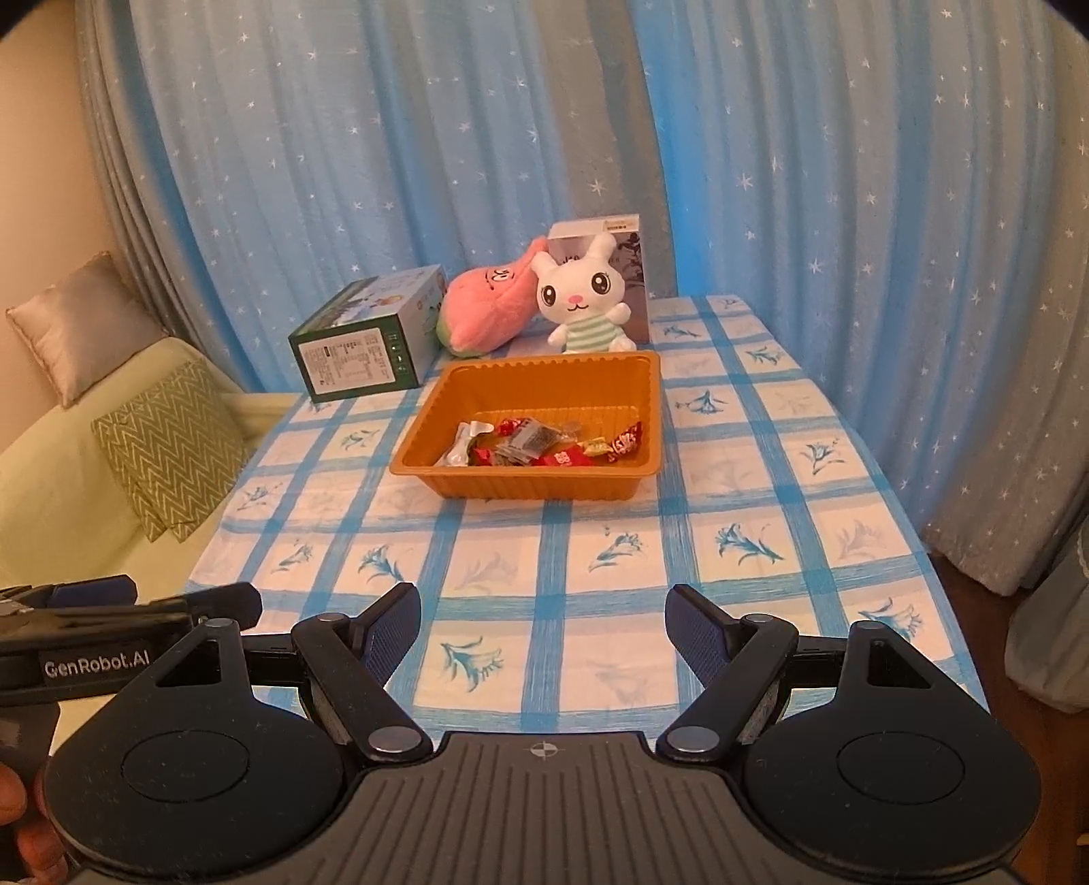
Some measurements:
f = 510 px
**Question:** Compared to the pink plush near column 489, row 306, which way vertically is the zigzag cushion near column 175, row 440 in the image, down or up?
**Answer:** down

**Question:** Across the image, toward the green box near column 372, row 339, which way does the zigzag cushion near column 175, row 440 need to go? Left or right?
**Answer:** right

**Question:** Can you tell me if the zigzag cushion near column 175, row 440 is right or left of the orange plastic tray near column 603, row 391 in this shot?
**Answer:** left

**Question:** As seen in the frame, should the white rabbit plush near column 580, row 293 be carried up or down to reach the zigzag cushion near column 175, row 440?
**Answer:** down

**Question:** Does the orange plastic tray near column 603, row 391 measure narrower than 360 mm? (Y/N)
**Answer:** Y

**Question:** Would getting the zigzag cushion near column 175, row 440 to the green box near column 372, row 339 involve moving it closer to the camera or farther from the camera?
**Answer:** closer

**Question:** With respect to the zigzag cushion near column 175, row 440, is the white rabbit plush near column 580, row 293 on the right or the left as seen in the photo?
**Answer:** right

